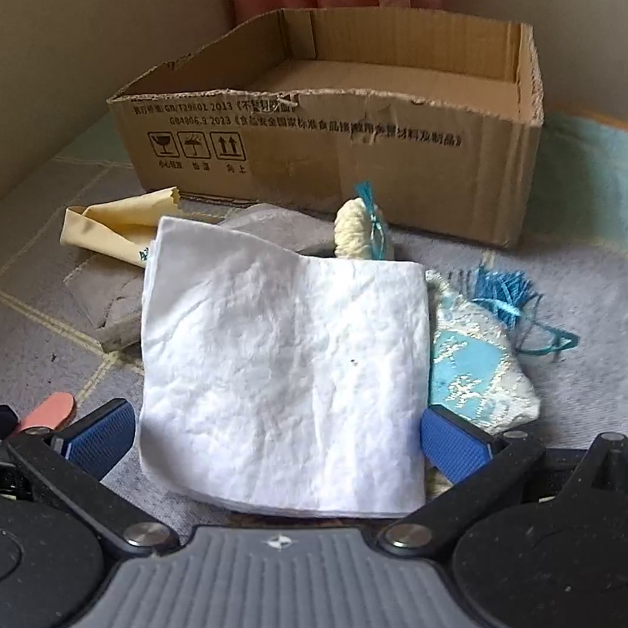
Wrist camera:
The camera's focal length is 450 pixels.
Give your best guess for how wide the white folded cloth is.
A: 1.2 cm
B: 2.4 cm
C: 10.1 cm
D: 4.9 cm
C
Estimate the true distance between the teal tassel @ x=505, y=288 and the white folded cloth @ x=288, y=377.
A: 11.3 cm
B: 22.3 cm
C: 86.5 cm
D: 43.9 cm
A
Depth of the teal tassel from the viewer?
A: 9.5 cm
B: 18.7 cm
B
